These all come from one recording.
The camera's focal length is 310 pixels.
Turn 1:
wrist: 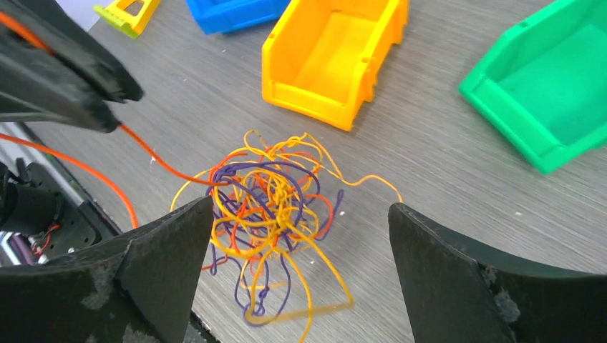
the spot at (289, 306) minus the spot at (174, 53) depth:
-6.5 in.
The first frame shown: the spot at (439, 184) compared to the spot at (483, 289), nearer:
The spot at (483, 289).
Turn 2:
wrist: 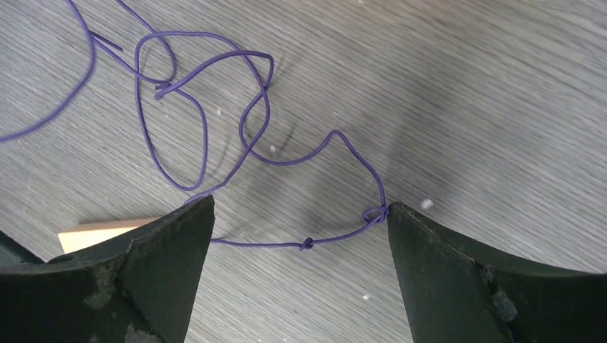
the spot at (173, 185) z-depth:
7.2 in.
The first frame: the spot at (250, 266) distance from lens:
13.8 in.
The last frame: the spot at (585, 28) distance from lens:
4.6 in.
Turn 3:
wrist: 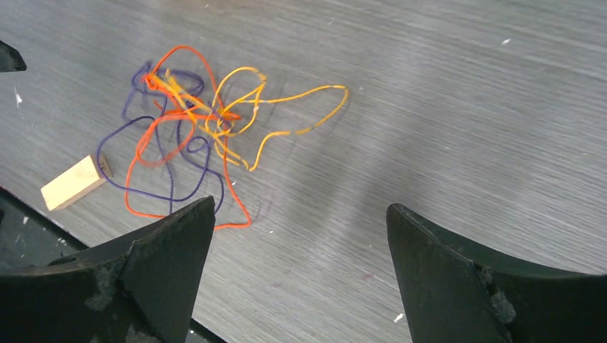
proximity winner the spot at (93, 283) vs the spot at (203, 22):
The spot at (93, 283).
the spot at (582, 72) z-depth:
7.0 in.
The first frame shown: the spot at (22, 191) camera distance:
15.4 in.
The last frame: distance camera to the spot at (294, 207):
9.3 in.
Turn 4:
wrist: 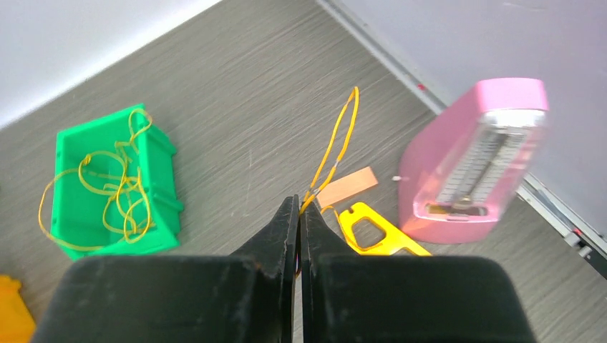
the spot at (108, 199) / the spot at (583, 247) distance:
22.9 in.
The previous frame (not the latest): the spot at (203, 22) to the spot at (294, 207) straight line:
6.7 in.
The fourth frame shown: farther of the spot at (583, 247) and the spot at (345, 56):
The spot at (345, 56).
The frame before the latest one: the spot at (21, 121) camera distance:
12.8 in.
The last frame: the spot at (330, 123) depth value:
16.9 in.
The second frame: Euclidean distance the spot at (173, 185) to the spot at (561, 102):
7.6 in.
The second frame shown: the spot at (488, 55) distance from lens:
5.0 in.
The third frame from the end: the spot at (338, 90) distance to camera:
5.7 in.
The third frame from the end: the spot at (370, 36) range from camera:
5.3 in.
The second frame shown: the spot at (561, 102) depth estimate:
4.9 in.
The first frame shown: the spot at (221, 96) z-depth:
17.3 in.
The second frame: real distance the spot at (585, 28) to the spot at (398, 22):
2.7 in.
